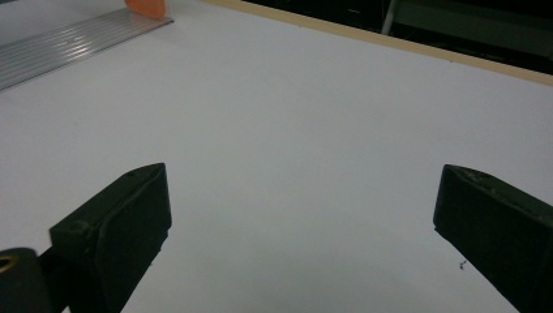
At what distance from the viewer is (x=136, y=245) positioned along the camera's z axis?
0.226ft

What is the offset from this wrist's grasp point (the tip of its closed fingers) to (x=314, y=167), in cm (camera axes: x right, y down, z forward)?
(2.0, 0.2, 10.1)

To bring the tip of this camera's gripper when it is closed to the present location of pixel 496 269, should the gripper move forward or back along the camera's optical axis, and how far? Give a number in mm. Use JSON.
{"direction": "back", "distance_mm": 40}

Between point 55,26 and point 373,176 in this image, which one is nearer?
point 373,176

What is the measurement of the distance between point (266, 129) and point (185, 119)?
0.235 ft

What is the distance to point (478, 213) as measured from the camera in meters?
0.08

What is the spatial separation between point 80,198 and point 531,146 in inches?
13.83

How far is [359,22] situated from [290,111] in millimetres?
1798

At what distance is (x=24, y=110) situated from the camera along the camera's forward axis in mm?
247

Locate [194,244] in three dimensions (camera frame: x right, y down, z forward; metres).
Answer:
(-0.048, 0.052, 0.166)

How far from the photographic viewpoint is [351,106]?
0.27 meters

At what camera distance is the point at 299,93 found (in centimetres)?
28.2

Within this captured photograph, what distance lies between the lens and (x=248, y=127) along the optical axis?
0.797 feet

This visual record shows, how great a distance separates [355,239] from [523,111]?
23.8 centimetres

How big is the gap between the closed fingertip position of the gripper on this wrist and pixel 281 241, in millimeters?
73

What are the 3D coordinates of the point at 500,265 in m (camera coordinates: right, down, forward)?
(0.057, 0.028, 0.071)

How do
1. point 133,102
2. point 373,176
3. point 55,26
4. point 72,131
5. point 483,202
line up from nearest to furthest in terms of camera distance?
point 483,202 < point 373,176 < point 72,131 < point 133,102 < point 55,26

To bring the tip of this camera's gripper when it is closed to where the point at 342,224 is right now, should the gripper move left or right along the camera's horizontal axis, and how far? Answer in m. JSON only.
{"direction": "right", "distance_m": 0.033}

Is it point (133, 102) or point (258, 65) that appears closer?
point (133, 102)

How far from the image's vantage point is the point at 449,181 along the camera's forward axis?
85mm

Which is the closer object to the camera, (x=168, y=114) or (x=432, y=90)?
(x=168, y=114)

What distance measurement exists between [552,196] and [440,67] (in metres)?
0.18

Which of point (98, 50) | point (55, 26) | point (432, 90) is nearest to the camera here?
point (432, 90)

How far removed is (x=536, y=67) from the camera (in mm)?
1500

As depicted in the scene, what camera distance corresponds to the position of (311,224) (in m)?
0.18

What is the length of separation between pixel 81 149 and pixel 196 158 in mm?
89

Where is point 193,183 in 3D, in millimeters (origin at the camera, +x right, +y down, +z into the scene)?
(-58, 19, 198)
